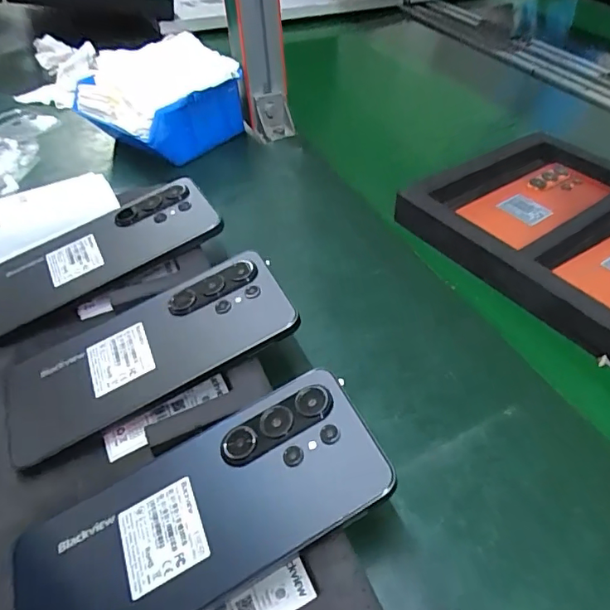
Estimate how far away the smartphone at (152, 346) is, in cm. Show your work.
Opposite edges: (7, 428), (283, 290)
Real size across the line of sight ≈ 18.4 cm
Size in pixels = √((283 - 7)² + (428 - 290)²) = 309 px
Focal length ≈ 500 px
Depth = focal length × real size / size in pixels = 500 × 18.4 / 309 = 29.8 cm
